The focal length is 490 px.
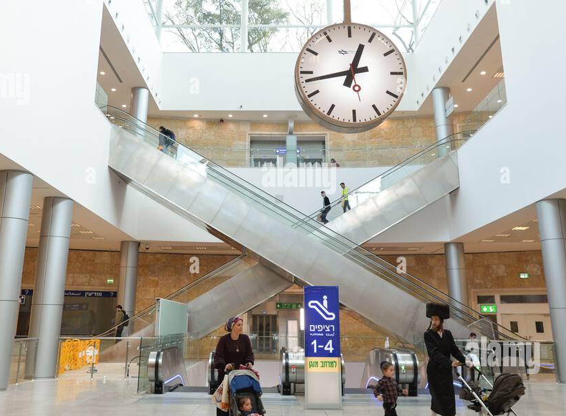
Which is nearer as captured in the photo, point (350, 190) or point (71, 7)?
point (71, 7)

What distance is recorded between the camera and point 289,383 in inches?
452

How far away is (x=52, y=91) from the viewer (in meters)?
14.0

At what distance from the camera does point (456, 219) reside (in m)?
21.5

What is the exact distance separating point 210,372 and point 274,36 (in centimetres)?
2412

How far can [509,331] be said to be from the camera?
53.3ft

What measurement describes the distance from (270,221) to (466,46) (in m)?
11.1

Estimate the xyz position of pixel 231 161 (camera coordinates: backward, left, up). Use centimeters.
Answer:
(-2576, 265, 240)

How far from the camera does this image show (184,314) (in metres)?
17.2

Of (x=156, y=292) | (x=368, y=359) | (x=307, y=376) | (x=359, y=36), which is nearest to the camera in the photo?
(x=359, y=36)

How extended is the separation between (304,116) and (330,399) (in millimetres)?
20456

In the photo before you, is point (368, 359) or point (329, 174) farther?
point (329, 174)

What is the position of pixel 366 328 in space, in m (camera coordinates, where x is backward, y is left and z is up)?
(-23.64, -4.02, -5.82)

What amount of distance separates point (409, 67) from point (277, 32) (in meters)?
8.79

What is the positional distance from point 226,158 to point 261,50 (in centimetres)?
885

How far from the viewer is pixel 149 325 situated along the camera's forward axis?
17.6 m

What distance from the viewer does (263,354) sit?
1541 centimetres

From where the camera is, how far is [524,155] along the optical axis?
15.4 metres

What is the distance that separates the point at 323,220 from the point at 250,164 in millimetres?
7075

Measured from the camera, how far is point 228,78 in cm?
2738

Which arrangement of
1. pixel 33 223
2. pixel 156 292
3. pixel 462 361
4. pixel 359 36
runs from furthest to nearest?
pixel 156 292
pixel 33 223
pixel 462 361
pixel 359 36

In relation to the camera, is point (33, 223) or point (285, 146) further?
point (285, 146)

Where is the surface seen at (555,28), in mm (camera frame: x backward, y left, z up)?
(-13512, -7590, 4997)
